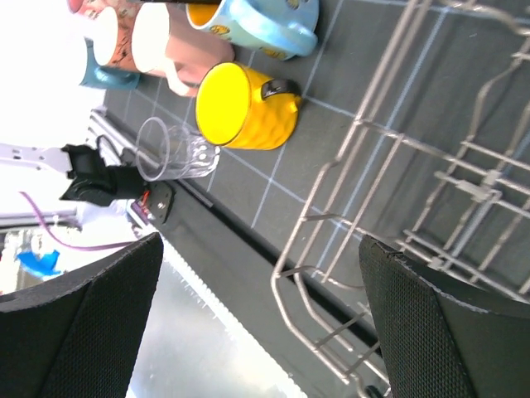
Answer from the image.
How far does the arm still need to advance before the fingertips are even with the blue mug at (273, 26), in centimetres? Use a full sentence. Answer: Looking down the gripper's axis, the fingertips are behind the blue mug at (273, 26) by 21.4cm.
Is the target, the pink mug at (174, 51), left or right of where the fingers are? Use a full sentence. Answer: Compared with the jaws, the pink mug at (174, 51) is off to the left.
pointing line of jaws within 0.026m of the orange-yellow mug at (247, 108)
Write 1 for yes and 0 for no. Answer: 0
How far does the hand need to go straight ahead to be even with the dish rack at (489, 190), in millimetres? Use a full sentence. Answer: In the gripper's forward direction, the gap from the tips to the dish rack at (489, 190) measures 81mm.
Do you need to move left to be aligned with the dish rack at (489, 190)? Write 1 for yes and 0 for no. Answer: 0
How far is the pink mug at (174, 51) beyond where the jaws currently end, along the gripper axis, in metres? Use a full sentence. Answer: Counting only the direction the gripper points, the pink mug at (174, 51) is ahead of the jaw tips by 0.281m.
